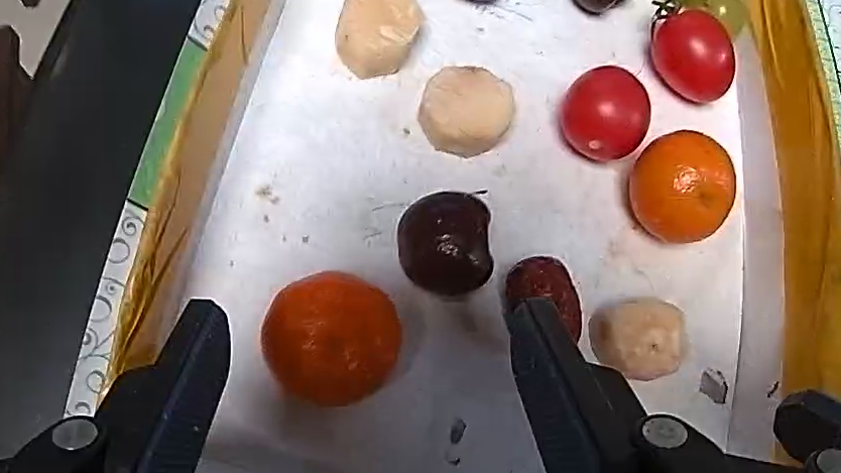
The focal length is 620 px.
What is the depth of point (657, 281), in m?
0.184
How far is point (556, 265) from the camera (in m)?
0.170
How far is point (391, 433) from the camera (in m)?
0.162
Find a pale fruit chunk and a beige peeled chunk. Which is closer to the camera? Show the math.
Pale fruit chunk: pixel (379, 19), depth ≈ 19.7 cm
Beige peeled chunk: pixel (637, 338), depth ≈ 15.9 cm
Depths: 15.9 < 19.7
Closer: beige peeled chunk
